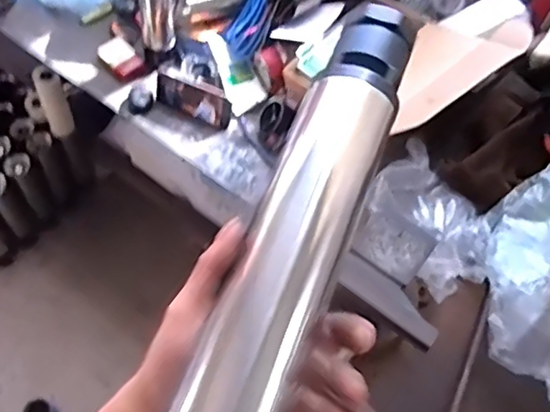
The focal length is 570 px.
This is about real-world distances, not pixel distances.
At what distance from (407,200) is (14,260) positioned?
45.93 inches

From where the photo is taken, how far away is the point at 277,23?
3.862 ft

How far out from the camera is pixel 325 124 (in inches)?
15.03

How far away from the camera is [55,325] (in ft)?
4.865

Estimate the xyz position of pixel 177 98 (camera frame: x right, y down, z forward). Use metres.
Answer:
(-0.201, -0.219, 1.158)

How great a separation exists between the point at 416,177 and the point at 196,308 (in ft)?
2.105

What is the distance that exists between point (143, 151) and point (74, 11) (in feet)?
1.460

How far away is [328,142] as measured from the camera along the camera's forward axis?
378mm

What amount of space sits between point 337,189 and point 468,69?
0.685 metres

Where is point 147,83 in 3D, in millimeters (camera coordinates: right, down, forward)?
(-266, -251, 1169)

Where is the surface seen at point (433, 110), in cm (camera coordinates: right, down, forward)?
(23.2, -14.2, 86.9)

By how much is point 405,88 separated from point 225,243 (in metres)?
0.679

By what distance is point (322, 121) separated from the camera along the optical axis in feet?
1.255

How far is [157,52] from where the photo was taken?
1.184m

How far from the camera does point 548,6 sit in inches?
44.12

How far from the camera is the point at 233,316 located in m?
0.324

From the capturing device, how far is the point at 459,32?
106.6cm
